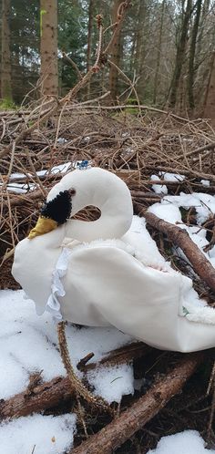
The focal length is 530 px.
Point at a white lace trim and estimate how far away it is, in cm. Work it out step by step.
Position in the image: (57, 285)
Edges: (54, 318), (64, 248)
Span in pixels = √((64 - 54)² + (318 - 248)²) = 71 px
Physical span ≈ 10.8 cm
Depth = focal length · physical span / span in pixels = 530 · 10.8 / 71 = 80.6 cm
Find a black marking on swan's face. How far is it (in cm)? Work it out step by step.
Position in the image: (58, 207)
Edges: (48, 217), (74, 190)
Span in pixels = √((74 - 48)² + (217 - 190)²) = 37 px
Physical span ≈ 5.6 cm
Depth = focal length · physical span / span in pixels = 530 · 5.6 / 37 = 80.2 cm
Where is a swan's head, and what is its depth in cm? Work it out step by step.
Position in the image: (84, 197)
Edges: (41, 211), (131, 200)
Span in pixels = √((131 - 41)² + (211 - 200)²) = 91 px
Physical span ≈ 14.4 cm
Depth = focal length · physical span / span in pixels = 530 · 14.4 / 91 = 83.9 cm
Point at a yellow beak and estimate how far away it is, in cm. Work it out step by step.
Position in the image: (43, 227)
Edges: (27, 237), (55, 221)
Span in pixels = √((55 - 27)² + (237 - 221)²) = 32 px
Physical span ≈ 4.9 cm
Depth = focal length · physical span / span in pixels = 530 · 4.9 / 32 = 81.2 cm
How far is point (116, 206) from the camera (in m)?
0.851
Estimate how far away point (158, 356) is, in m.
0.893
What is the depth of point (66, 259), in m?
0.823
